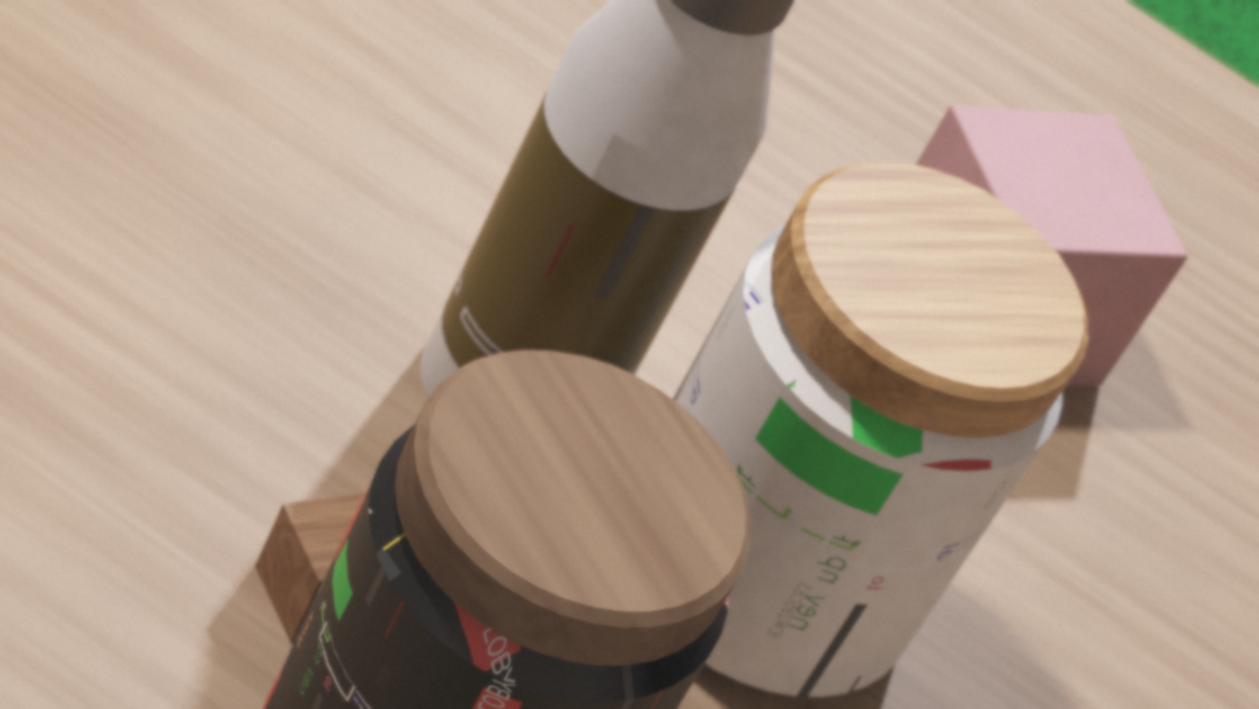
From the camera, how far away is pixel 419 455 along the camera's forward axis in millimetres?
605

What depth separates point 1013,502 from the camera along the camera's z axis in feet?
2.646

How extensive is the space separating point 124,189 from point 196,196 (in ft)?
0.055

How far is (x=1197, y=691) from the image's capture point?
78.5 centimetres

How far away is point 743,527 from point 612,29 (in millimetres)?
123

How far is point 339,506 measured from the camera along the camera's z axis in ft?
2.291

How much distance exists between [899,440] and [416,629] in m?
0.120

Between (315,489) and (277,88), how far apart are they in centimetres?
12.6

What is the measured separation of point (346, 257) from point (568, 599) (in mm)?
205

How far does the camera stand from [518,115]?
32.95 inches

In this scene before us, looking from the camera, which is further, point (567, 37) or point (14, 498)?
point (567, 37)

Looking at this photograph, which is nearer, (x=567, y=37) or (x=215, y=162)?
(x=215, y=162)

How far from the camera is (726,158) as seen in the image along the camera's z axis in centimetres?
69.7

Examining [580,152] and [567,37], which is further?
[567,37]

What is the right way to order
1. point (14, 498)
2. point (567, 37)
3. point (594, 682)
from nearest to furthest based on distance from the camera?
point (594, 682)
point (14, 498)
point (567, 37)

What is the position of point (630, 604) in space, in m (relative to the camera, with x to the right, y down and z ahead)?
(0.000, 0.044, 0.598)

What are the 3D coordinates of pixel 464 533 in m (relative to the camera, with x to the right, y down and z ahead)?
(-0.029, 0.031, 0.595)

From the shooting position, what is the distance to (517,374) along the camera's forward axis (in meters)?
0.627

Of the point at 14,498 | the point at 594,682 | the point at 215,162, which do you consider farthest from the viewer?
the point at 215,162

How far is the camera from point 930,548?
0.700 m

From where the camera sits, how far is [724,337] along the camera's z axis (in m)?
0.700

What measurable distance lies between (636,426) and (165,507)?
127 mm

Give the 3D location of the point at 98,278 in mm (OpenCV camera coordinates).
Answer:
(-116, -17, 747)
